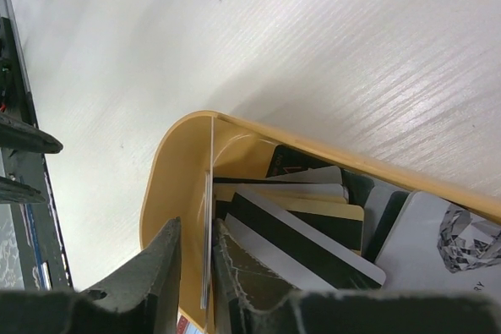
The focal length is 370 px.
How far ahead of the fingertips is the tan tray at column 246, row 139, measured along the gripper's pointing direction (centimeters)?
6.6

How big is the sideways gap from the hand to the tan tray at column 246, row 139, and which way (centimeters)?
right by 2.8

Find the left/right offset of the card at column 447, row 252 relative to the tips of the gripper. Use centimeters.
right by 9.2

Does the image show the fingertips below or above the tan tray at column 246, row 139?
below

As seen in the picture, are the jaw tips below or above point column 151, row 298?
above

